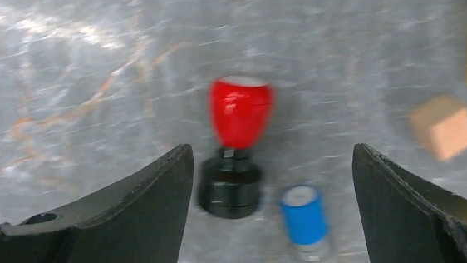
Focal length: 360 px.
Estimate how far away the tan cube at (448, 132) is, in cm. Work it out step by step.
Real size ≈ 4.0 cm
Endpoints: (430, 100), (460, 152)
Size in pixels = sqrt((460 - 430)^2 + (152 - 100)^2) = 60 px
Distance = focal length * real size / size in pixels = 360 * 4.0 / 60 = 24.0 cm
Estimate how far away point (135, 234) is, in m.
0.087
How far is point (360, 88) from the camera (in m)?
0.241
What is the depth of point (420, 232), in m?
0.080
